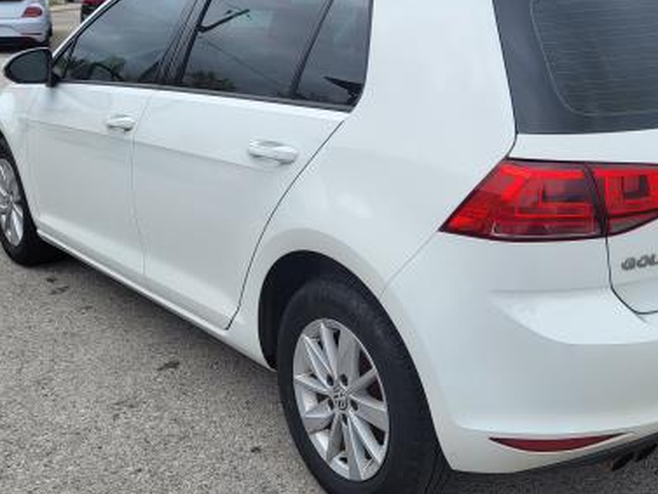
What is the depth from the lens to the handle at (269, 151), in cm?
214.0
